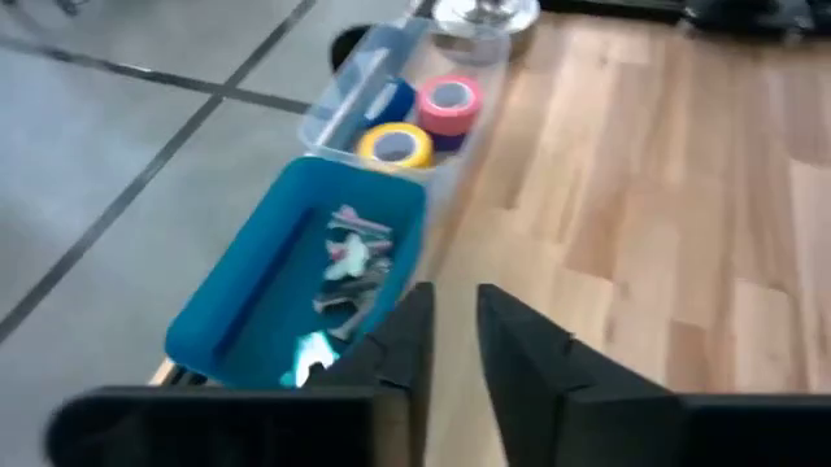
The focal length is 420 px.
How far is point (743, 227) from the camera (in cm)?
35.3
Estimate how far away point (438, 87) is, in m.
0.407
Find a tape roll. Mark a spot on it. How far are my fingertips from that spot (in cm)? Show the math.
Where the fingertips would meet: at (457, 310), depth: about 11.0 cm
Tape roll: at (396, 143), depth: about 38.0 cm
Ahead = object depth - fingertip depth = 38.0 - 11.0 = 27.0 cm
Right of the fingertips: about -3.0 cm
Down from the fingertips: about -10.4 cm
Total distance = sqrt(ahead^2 + right^2 + down^2) = sqrt(27.0^2 + (-3.0)^2 + (-10.4)^2) = 29.1 cm
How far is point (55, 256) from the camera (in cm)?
151.9
